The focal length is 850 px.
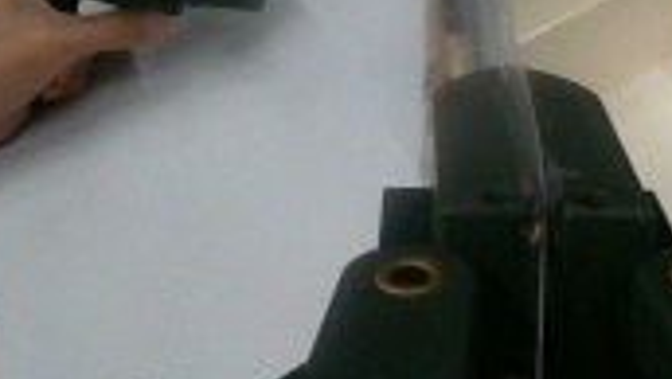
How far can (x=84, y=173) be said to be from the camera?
46.6 centimetres

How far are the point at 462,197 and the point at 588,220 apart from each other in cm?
1.2

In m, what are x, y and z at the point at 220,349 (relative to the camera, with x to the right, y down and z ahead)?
(-0.048, 0.068, 0.379)

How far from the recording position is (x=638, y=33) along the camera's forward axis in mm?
382

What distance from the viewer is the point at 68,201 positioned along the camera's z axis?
18.01 inches

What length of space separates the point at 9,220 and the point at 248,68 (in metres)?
0.147

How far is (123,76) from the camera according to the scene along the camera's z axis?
0.508 meters

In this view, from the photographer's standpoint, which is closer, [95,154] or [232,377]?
[232,377]

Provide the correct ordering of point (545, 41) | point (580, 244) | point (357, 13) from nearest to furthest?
point (580, 244) → point (545, 41) → point (357, 13)

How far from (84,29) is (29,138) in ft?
0.264

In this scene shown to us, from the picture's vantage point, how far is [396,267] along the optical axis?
76mm

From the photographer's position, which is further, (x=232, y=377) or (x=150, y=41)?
(x=150, y=41)

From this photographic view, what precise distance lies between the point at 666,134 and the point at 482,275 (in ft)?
1.086

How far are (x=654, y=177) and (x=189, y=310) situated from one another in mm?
216

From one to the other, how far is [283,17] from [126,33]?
0.310 ft

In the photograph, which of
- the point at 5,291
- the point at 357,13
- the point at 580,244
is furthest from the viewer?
the point at 357,13

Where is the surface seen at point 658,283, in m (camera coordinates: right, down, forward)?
(0.027, 0.008, 0.071)

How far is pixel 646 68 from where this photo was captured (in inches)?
15.79

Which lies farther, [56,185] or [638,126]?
[56,185]

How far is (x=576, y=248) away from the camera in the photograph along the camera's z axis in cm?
7.9

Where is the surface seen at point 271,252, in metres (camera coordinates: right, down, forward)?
(-0.029, 0.028, 0.403)

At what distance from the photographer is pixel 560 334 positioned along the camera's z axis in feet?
0.269

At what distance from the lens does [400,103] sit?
43.9cm
